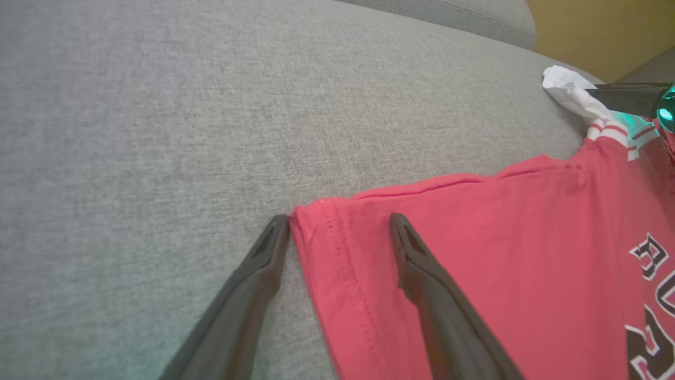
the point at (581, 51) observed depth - 547 millimeters
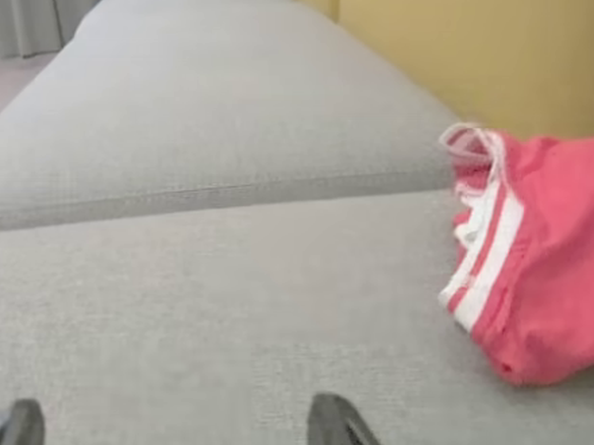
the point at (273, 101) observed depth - 717 millimeters
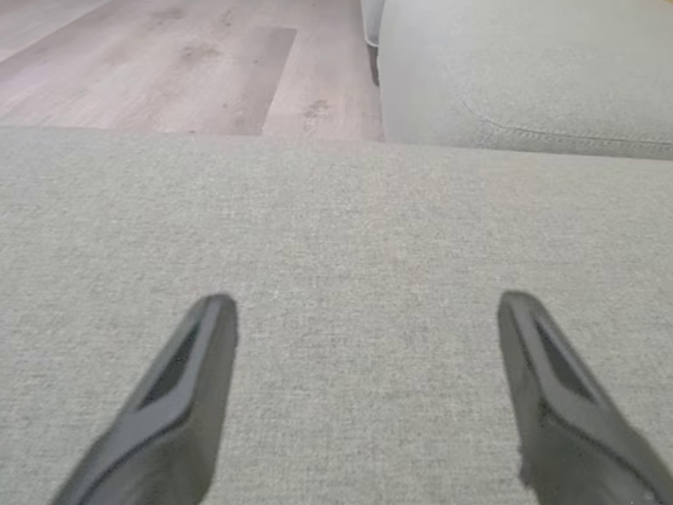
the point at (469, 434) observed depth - 211 millimeters
